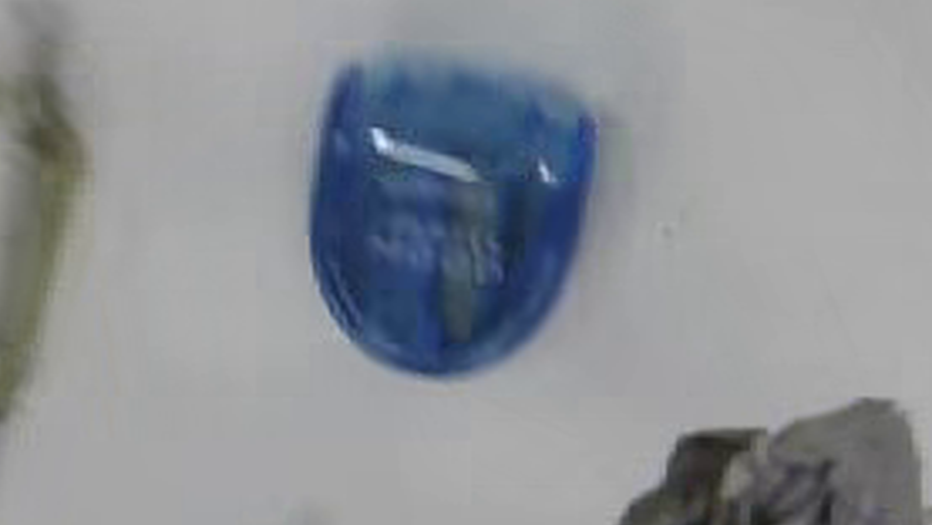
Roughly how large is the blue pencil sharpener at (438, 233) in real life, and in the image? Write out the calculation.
True size ≈ 4.2 cm
Opposite edges: (410, 367), (474, 67)
Size in pixels = sqrt((474 - 410)^2 + (367 - 67)^2) = 307 px
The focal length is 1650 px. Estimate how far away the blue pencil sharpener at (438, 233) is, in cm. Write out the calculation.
Depth = focal length * true size / size in pixels = 1650 * 4.2 / 307 = 22.6 cm
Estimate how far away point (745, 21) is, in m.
0.230
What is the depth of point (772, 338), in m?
0.243
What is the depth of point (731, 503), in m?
0.115
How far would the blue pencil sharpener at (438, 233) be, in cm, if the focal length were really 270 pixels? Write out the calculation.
Depth = focal length * true size / size in pixels = 270 * 4.2 / 307 = 3.7 cm
